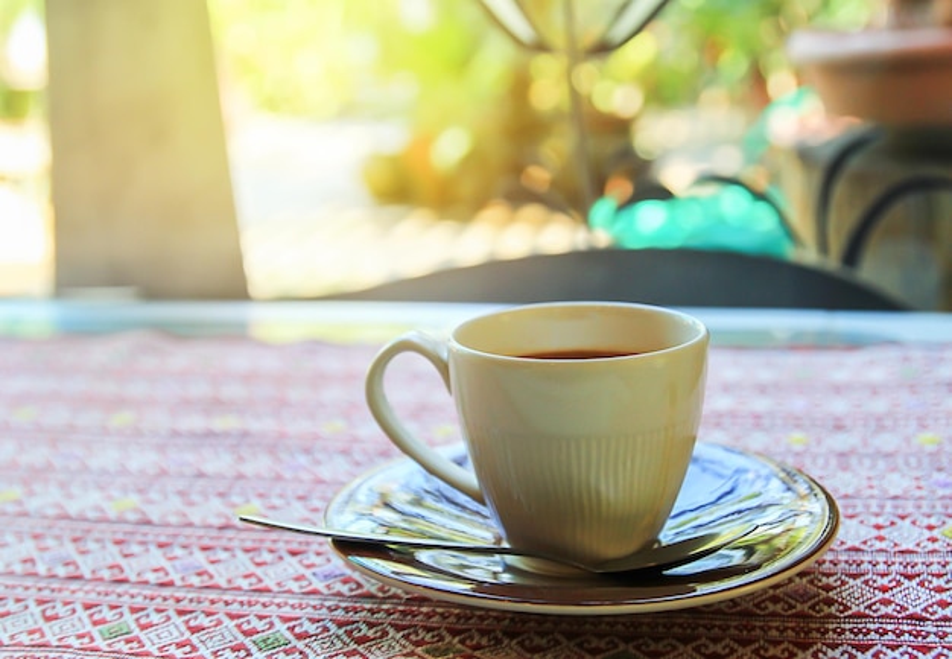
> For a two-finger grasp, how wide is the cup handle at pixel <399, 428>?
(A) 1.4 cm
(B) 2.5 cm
(B)
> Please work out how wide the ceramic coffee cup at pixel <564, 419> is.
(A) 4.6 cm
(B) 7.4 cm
(B)
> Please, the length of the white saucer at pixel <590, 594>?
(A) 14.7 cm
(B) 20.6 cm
(A)
